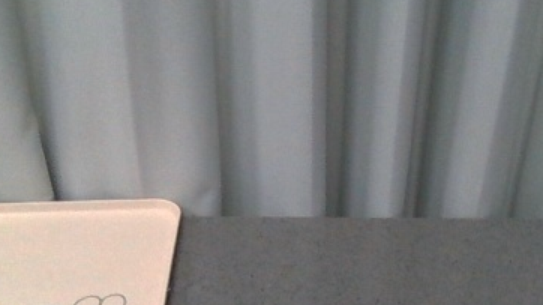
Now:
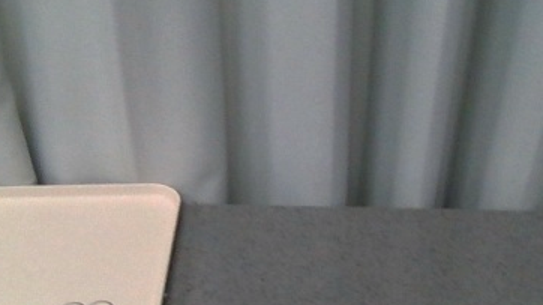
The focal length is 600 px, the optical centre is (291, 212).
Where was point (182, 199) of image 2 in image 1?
[182, 212]
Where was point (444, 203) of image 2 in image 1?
[413, 214]
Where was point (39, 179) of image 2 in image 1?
[57, 196]
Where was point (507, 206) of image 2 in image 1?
[466, 215]
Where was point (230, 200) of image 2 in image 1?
[224, 213]
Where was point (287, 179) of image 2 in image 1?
[273, 193]
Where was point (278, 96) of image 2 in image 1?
[264, 121]
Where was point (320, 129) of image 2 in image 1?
[301, 149]
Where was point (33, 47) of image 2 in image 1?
[56, 81]
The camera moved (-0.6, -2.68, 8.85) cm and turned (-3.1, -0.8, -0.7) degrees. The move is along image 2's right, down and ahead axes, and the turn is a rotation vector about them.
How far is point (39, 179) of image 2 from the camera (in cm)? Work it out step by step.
In image 1: (57, 196)
Lens distortion: small
Without the rotation = (57, 196) rotated by (3.1, 0.8, 0.7) degrees = (66, 161)
Parallax in x = 66 - 39 = 27 px
Pixels from centre = 66 - 291 = -225 px
Depth = (focal length · move right - pixels from centre · move ahead) / parallax = (600 · (-0.6) - (-225) · 8.85) / 27 = (-360 - (-1991.25)) / 27 = 1631.25 / 27 = 60.4 cm
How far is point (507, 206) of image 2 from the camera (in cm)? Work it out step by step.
In image 1: (466, 215)
Lens distortion: small
Without the rotation = (466, 215) rotated by (3.1, 0.8, 0.7) degrees = (475, 185)
Parallax in x = 475 - 507 = -32 px
Pixels from centre = 475 - 291 = 184 px
Depth = (focal length · move right - pixels from centre · move ahead) / parallax = (600 · (-0.6) - 184 · 8.85) / (-32) = (-360 - 1628.4) / (-32) = -1988.4 / (-32) = 62.1 cm
